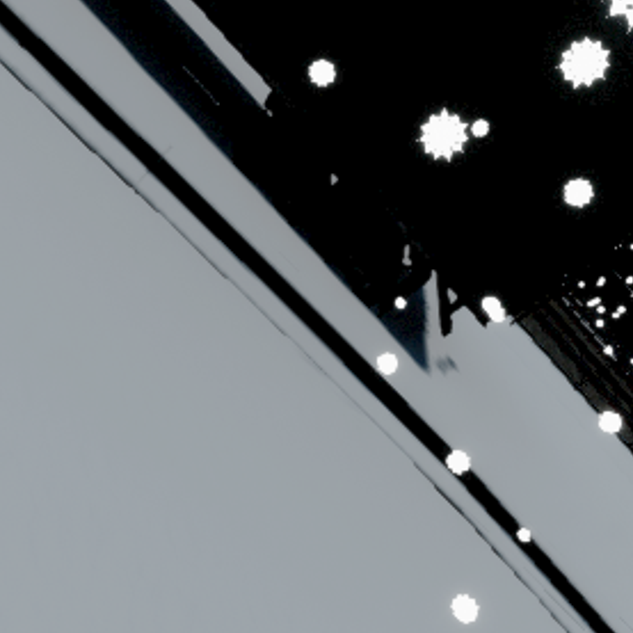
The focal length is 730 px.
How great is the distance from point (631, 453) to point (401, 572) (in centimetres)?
1254

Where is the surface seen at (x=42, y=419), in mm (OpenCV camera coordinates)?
(-1475, 548, 3788)

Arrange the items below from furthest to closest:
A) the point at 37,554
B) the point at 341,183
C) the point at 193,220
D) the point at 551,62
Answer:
the point at 341,183
the point at 551,62
the point at 193,220
the point at 37,554

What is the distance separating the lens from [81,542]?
3517mm

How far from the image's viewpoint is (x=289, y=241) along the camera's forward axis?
769 centimetres

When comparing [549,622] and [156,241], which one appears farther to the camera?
[549,622]

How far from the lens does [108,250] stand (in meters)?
5.33

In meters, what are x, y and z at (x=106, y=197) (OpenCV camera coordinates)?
(-1.72, -0.97, 5.79)

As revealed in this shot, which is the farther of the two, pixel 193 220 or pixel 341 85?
pixel 341 85

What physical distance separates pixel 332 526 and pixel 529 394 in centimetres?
725

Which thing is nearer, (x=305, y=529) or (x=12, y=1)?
(x=305, y=529)

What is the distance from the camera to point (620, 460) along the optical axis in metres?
15.3

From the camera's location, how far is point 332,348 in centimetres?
735

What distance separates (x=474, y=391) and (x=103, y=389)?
6.21m

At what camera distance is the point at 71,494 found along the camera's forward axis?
365cm

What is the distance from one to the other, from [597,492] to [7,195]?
9681 mm

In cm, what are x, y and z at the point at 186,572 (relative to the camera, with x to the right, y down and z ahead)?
(-73, 140, 397)

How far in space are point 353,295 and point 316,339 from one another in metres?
1.22

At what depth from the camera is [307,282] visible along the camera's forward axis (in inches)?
286

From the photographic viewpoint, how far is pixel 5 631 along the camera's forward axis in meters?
2.92

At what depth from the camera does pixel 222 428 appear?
507cm

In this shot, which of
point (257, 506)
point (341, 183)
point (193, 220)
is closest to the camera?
point (257, 506)

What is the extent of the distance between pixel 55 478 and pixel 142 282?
82.2 inches
